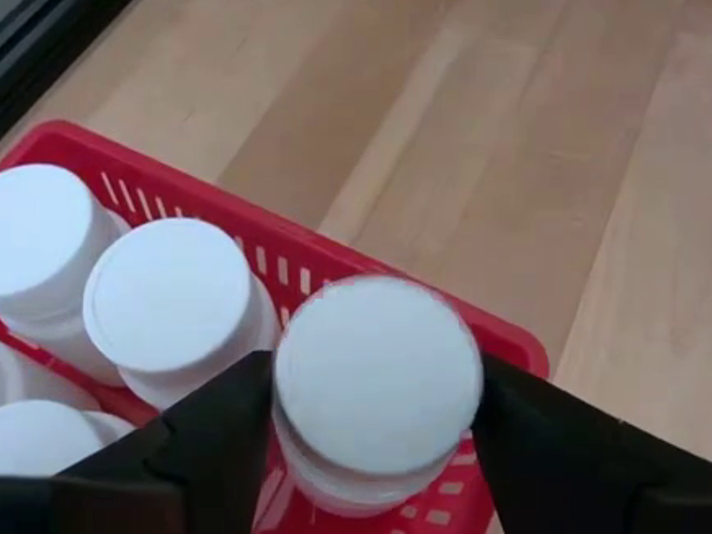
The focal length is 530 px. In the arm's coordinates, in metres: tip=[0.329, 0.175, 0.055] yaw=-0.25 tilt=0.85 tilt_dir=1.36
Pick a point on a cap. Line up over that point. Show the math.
Cap: pixel (378, 374)
Going straight down, the gripper lands at: (356, 377)
Offset right in the picture ≈ 0.003 m
Offset up in the picture ≈ -0.008 m
Picture right, in the arm's axes = (cos(yaw), sin(yaw)) = (cos(-0.25), sin(-0.25)) = (0.969, -0.247)
Picture up, in the arm's axes = (-sin(yaw), cos(yaw)) = (0.247, 0.969)
Move = offset right × picture right + offset up × picture up = 0.003 × (0.969, -0.247) + (-0.008) × (0.247, 0.969) = (0.001, -0.008) m
Target = tip + move = (0.329, 0.175) + (0.001, -0.008) = (0.330, 0.167) m
Length of the move = √(0.001² + (-0.008)²) = 0.008 m
Lined up before moving (within 0.02 m)? 0.008 < 0.02, so yes
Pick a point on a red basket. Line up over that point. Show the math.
Red basket: pixel (319, 265)
Going straight down, the gripper lands at: (356, 377)
Offset right in the picture ≈ -0.008 m
Offset up in the picture ≈ 0.030 m
Picture right, in the arm's axes = (cos(yaw), sin(yaw)) = (cos(-0.25), sin(-0.25)) = (0.969, -0.247)
Picture up, in the arm's axes = (-sin(yaw), cos(yaw)) = (0.247, 0.969)
Move = offset right × picture right + offset up × picture up = -0.008 × (0.969, -0.247) + 0.030 × (0.247, 0.969) = (0.000, 0.031) m
Target = tip + move = (0.329, 0.175) + (0.000, 0.031) = (0.329, 0.206) m
Length of the move = √(0.000² + 0.031²) = 0.031 m
Lined up before moving (within 0.02 m)? 0.031 ≥ 0.02, so no
